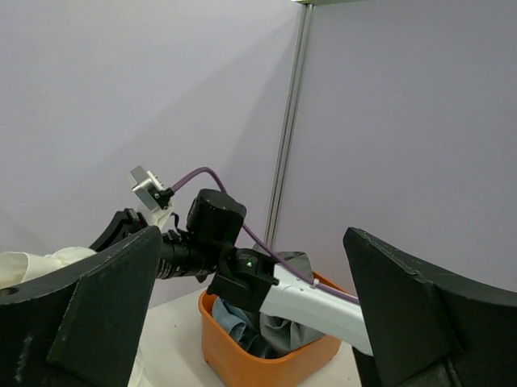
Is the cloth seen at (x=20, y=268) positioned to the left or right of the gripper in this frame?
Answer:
left
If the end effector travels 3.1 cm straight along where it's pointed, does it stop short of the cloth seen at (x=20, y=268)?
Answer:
yes
